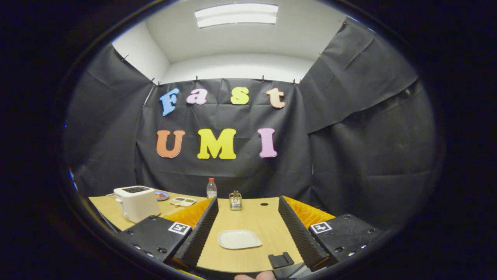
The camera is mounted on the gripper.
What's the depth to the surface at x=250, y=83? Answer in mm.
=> 1308
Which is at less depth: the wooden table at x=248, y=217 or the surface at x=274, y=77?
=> wooden table at x=248, y=217
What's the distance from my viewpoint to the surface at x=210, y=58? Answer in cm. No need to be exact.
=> 147
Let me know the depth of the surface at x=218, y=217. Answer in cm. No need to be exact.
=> 52
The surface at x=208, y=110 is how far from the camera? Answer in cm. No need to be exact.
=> 118
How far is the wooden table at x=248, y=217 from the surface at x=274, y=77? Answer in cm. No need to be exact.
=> 165
